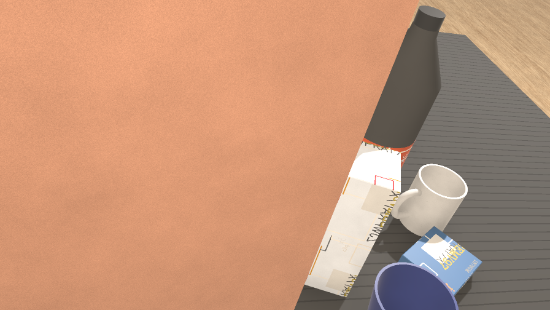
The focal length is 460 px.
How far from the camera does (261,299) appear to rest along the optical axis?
42.4 cm

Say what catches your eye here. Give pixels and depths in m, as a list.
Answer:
- box [357, 219]: 0.490 m
- mug [428, 202]: 0.644 m

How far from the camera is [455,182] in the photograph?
67.9 cm

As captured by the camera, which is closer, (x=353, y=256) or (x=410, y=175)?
(x=353, y=256)

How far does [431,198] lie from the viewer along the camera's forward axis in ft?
2.096

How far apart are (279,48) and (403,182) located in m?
0.569

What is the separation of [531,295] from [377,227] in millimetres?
306

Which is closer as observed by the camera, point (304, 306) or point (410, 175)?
point (304, 306)

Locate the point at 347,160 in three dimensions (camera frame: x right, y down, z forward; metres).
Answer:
(0.052, 0.004, 0.334)

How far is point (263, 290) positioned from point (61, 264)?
17.8 centimetres

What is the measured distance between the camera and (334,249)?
1.722 ft

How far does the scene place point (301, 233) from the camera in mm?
375

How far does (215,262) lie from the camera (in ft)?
1.181

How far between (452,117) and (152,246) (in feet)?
2.638

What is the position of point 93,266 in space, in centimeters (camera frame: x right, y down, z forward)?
(-12.3, 7.5, 31.3)

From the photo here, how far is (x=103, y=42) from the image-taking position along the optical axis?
213 millimetres

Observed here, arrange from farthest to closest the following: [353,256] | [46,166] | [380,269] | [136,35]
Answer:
[380,269]
[353,256]
[46,166]
[136,35]

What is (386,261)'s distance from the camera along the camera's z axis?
630 mm
